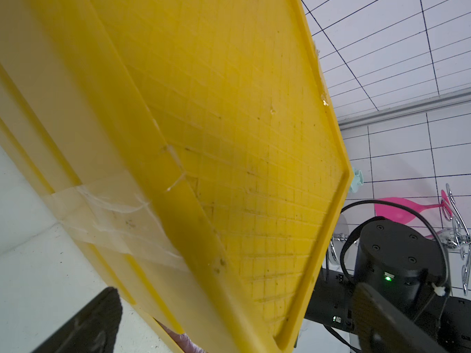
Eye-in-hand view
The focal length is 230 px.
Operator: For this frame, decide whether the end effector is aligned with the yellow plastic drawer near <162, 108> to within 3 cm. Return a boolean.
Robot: False
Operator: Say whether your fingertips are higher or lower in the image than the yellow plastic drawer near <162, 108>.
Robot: Lower
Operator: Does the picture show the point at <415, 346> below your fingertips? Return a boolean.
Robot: True
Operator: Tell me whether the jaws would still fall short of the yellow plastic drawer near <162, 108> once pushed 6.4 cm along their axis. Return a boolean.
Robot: False
